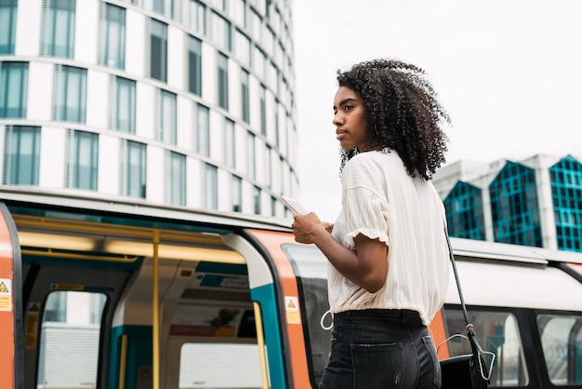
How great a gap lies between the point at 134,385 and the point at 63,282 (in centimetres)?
115

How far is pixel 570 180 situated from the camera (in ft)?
201

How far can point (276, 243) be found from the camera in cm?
459

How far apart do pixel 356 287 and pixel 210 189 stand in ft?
91.9

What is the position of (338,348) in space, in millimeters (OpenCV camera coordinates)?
(123, 395, 1850)

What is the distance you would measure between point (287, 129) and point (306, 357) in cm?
3400

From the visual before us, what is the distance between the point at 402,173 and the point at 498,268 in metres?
4.07

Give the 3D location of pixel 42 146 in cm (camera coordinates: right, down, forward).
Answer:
(-882, -170, 2553)

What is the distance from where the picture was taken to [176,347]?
6.99m

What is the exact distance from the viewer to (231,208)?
30.4 m

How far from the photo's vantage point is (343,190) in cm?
189

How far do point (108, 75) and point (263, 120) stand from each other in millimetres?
9077

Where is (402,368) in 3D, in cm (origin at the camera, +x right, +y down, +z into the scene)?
(28, 43, 179)

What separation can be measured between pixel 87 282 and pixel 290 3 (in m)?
37.4

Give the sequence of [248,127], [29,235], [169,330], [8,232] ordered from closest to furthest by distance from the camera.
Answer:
[8,232] → [29,235] → [169,330] → [248,127]

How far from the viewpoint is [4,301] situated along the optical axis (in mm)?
3346

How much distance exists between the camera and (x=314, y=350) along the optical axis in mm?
4270

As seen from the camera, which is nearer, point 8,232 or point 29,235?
point 8,232

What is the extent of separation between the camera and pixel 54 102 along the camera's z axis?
26094 mm

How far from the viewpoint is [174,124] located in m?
28.8

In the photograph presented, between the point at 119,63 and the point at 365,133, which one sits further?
the point at 119,63

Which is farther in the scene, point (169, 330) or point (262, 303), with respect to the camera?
point (169, 330)

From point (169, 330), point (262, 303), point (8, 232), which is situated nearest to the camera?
point (8, 232)
